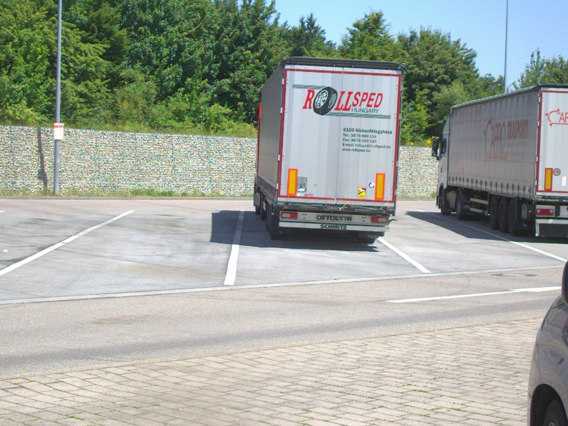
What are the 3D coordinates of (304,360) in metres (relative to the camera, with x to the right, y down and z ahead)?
(0.16, 1.15, 9.92)

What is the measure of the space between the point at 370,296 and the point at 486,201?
80.1ft

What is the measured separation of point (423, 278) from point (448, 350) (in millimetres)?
10668

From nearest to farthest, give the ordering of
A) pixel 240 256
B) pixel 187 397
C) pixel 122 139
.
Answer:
pixel 187 397 → pixel 240 256 → pixel 122 139

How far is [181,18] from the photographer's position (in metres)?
57.2

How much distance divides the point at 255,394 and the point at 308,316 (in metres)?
6.12

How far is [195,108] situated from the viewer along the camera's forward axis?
56.3m

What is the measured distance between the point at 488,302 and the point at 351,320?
3319mm

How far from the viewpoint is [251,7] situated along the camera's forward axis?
200ft

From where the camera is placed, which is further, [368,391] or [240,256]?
[240,256]

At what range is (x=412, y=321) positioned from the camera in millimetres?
13991

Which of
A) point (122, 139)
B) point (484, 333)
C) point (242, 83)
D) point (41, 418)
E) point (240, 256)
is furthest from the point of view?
point (242, 83)

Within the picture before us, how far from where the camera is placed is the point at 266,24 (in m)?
61.5

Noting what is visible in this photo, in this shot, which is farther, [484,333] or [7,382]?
[484,333]

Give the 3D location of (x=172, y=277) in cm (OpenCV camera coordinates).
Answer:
(-175, 100, 1971)

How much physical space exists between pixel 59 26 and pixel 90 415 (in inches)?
1811

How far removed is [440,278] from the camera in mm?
21368

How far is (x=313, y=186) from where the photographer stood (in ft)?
87.5

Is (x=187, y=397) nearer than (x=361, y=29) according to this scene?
Yes

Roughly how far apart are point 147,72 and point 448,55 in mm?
23262

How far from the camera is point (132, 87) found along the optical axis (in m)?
55.6

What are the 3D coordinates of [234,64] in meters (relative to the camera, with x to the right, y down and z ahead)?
(-2.34, -7.01, 59.89)

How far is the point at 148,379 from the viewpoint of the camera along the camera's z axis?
8746mm
